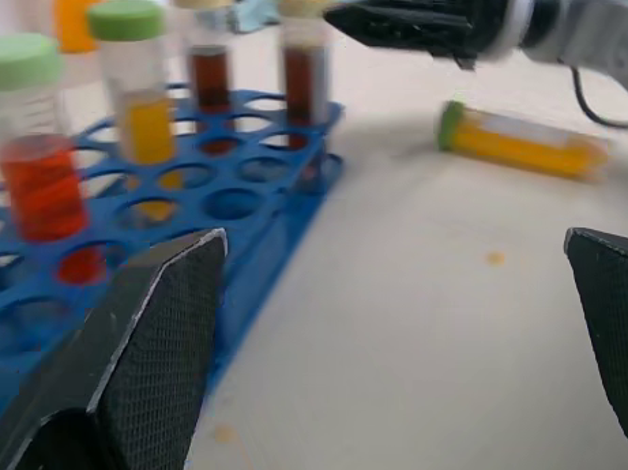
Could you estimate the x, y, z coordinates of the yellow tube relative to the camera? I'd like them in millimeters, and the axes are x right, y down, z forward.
(106, -44, 365)
